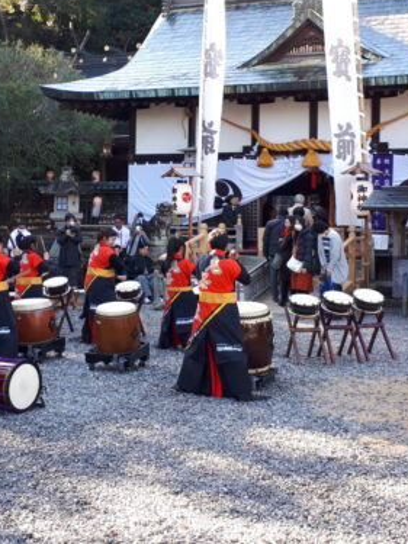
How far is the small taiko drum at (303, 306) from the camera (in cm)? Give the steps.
Opposite edges: (287, 304), (320, 304)
Actual size ≈ 36.1 cm
Size in pixels = 320 - 287 = 33 px
Focal length ≈ 860 px
Depth = focal length × actual size / size in pixels = 860 × 36.1 / 33 = 940.8 cm
